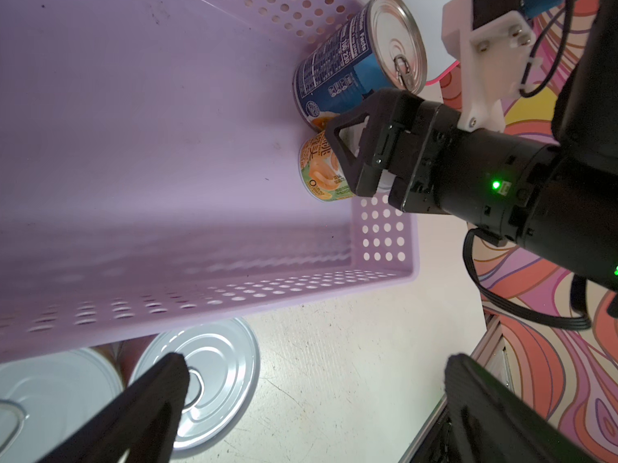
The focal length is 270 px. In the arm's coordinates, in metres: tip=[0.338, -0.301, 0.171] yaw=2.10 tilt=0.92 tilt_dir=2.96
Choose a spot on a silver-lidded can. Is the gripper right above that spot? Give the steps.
Silver-lidded can: at (215, 371)
Spot straight below the gripper: (215, 326)
Error right in the picture ≈ 0.003 m
Error up in the picture ≈ -0.025 m
Picture right, in the arm's axes = (cos(yaw), sin(yaw)) = (cos(2.10), sin(2.10)) = (-0.505, 0.863)
Picture up, in the arm's axes = (-sin(yaw), cos(yaw)) = (-0.863, -0.505)
Move = error right × picture right + error up × picture up = 0.003 × (-0.505, 0.863) + (-0.025) × (-0.863, -0.505) = (0.020, 0.015) m
Goal = tip + move = (0.338, -0.301) + (0.020, 0.015) = (0.358, -0.286) m
Length of the move = √(0.020² + 0.015²) = 0.025 m
Lined up (within 0.02 m)? 0.025 ≥ 0.02, so no
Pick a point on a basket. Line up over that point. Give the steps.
Basket: at (388, 277)
Spot straight below the gripper: (215, 326)
Error right in the picture ≈ 0.159 m
Error up in the picture ≈ 0.025 m
Picture right, in the arm's axes = (cos(yaw), sin(yaw)) = (cos(2.10), sin(2.10)) = (-0.505, 0.863)
Picture up, in the arm's axes = (-sin(yaw), cos(yaw)) = (-0.863, -0.505)
Move = error right × picture right + error up × picture up = 0.159 × (-0.505, 0.863) + 0.025 × (-0.863, -0.505) = (-0.102, 0.125) m
Goal = tip + move = (0.338, -0.301) + (-0.102, 0.125) = (0.236, -0.176) m
Length of the move = √((-0.102)² + 0.125²) = 0.161 m
Lined up already (within 0.02 m)? 0.161 ≥ 0.02, so no
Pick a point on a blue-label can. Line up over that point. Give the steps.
Blue-label can: at (346, 72)
Spot straight below the gripper: (215, 326)
Error right in the picture ≈ 0.100 m
Error up in the picture ≈ 0.196 m
Picture right, in the arm's axes = (cos(yaw), sin(yaw)) = (cos(2.10), sin(2.10)) = (-0.505, 0.863)
Picture up, in the arm's axes = (-sin(yaw), cos(yaw)) = (-0.863, -0.505)
Move = error right × picture right + error up × picture up = 0.100 × (-0.505, 0.863) + 0.196 × (-0.863, -0.505) = (-0.220, -0.013) m
Goal = tip + move = (0.338, -0.301) + (-0.220, -0.013) = (0.118, -0.314) m
Length of the move = √((-0.220)² + (-0.013)²) = 0.220 m
Lined up already (within 0.02 m)? 0.220 ≥ 0.02, so no
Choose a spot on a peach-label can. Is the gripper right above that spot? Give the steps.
Peach-label can: at (319, 173)
Spot straight below the gripper: (215, 326)
Error right in the picture ≈ 0.107 m
Error up in the picture ≈ 0.120 m
Picture right, in the arm's axes = (cos(yaw), sin(yaw)) = (cos(2.10), sin(2.10)) = (-0.505, 0.863)
Picture up, in the arm's axes = (-sin(yaw), cos(yaw)) = (-0.863, -0.505)
Move = error right × picture right + error up × picture up = 0.107 × (-0.505, 0.863) + 0.120 × (-0.863, -0.505) = (-0.158, 0.032) m
Goal = tip + move = (0.338, -0.301) + (-0.158, 0.032) = (0.180, -0.269) m
Length of the move = √((-0.158)² + 0.032²) = 0.161 m
Lined up (within 0.02 m)? 0.161 ≥ 0.02, so no
